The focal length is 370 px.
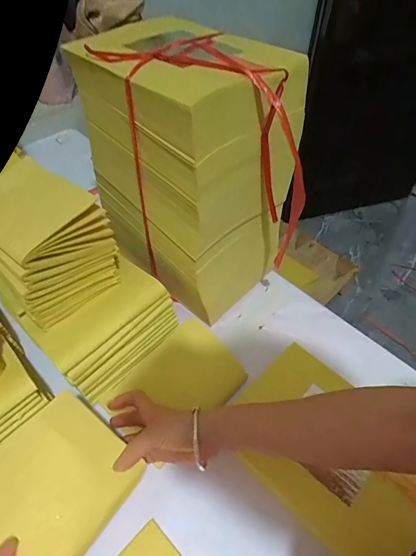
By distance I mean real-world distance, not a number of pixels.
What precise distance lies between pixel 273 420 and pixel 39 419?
0.233m

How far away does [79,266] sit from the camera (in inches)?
17.41

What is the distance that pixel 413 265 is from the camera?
76.45 inches

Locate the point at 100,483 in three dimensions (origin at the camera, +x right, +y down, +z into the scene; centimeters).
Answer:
(-10.6, 20.1, 36.7)

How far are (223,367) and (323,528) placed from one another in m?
0.201

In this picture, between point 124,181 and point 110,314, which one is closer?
point 124,181

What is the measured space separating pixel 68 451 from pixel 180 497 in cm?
15.0

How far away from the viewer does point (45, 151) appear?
2.935 ft

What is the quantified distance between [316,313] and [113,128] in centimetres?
38.9

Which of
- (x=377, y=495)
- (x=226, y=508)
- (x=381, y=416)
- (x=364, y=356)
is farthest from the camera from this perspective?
(x=364, y=356)

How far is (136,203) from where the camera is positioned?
0.490 meters

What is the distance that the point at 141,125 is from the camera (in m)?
0.389

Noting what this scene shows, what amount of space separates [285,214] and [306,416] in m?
0.284

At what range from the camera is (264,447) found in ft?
1.197

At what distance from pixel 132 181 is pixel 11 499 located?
35.6 cm

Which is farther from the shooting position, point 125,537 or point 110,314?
point 110,314

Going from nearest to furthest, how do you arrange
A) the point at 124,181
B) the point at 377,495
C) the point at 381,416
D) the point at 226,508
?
the point at 381,416 → the point at 377,495 → the point at 226,508 → the point at 124,181

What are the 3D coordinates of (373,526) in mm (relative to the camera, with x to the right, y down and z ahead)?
(168, 252, 380)

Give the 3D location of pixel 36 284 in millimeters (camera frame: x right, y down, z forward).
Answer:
(-191, 8, 417)

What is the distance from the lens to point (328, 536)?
390mm

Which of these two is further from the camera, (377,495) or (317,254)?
(317,254)

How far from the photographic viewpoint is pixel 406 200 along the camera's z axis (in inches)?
88.19

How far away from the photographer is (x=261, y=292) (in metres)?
0.615
